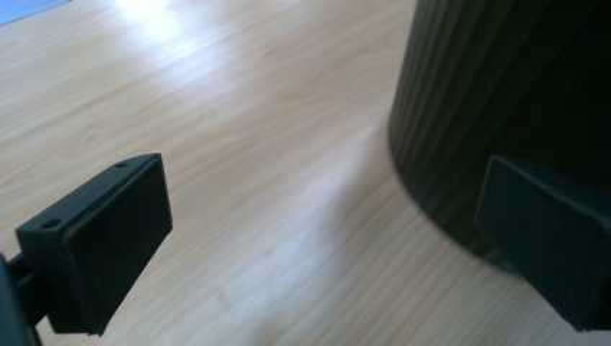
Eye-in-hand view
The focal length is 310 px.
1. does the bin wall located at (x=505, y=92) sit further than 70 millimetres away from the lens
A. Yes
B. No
A
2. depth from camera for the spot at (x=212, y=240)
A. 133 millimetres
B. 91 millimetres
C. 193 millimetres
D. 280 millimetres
C
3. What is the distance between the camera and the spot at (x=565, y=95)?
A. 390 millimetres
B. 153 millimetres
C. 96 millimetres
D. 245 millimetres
C
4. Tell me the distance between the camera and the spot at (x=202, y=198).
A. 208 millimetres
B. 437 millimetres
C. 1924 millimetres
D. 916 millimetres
A
